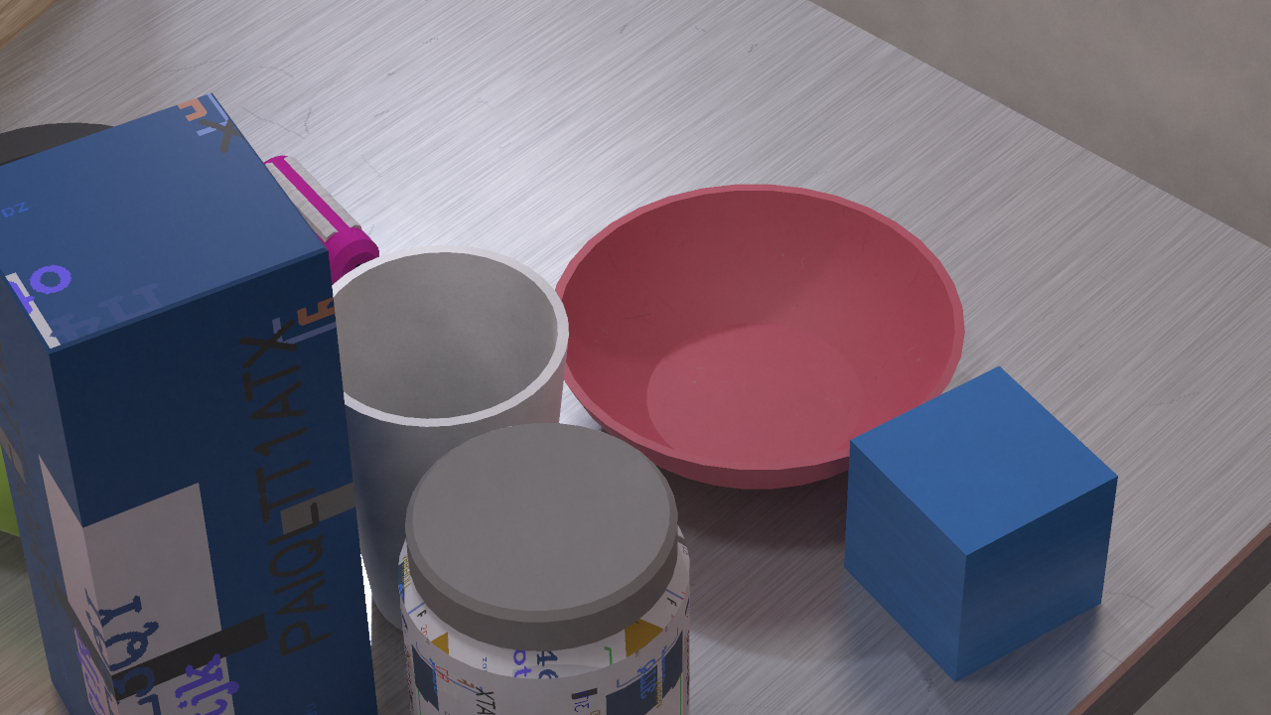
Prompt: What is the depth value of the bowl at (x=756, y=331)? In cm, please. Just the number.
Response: 101.1

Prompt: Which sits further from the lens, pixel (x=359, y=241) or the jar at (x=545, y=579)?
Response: pixel (x=359, y=241)

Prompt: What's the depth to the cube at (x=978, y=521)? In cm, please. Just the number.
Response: 88.2

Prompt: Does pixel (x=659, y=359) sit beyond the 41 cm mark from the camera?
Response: yes

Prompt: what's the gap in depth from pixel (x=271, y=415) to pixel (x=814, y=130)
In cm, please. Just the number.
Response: 29.7

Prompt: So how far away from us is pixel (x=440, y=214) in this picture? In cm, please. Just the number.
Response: 105.9

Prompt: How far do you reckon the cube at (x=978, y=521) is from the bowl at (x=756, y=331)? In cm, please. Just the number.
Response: 15.0

